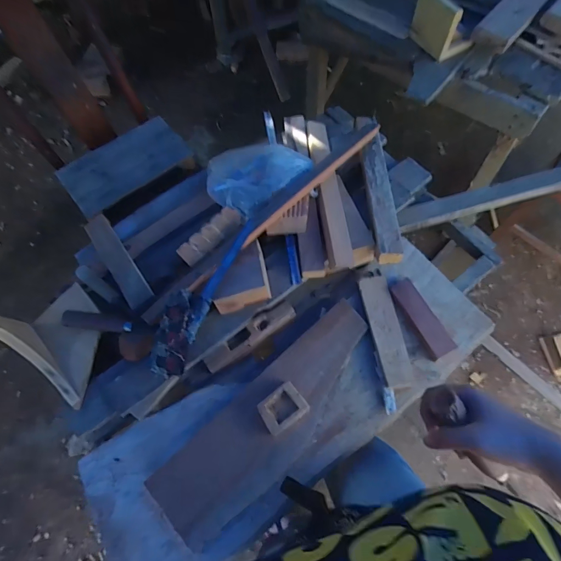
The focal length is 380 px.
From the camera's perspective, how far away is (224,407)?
76.1 centimetres

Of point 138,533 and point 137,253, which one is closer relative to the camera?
point 138,533

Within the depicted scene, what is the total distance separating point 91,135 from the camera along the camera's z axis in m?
1.22

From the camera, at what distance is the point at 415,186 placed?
0.91m

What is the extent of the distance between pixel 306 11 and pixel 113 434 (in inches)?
55.86

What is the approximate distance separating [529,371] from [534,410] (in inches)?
5.62

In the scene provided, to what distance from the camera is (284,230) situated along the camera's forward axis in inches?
32.36

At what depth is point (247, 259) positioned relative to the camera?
2.505 ft

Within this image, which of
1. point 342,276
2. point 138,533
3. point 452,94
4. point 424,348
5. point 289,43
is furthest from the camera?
point 289,43

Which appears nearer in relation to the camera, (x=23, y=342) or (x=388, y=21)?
(x=23, y=342)

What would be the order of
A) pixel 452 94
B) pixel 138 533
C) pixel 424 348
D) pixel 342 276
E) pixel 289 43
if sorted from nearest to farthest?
1. pixel 138 533
2. pixel 424 348
3. pixel 342 276
4. pixel 452 94
5. pixel 289 43

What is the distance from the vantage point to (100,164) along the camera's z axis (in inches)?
48.07

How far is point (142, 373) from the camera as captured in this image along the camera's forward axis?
0.74 meters

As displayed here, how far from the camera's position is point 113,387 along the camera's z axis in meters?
0.72

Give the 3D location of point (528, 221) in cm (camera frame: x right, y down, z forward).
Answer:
(120.2, -28.6, 181.9)

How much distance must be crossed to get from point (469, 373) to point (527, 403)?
0.22 metres

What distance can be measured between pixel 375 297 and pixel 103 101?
211.7 cm

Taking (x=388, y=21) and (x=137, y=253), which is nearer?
(x=137, y=253)

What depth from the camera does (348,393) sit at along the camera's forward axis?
2.487ft

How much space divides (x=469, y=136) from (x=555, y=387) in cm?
118.2

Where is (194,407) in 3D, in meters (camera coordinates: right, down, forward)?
(-0.178, 0.261, 0.774)

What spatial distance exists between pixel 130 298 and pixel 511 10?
1.33 metres

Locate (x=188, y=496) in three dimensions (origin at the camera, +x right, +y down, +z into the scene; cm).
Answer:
(-16.9, 39.7, 68.9)
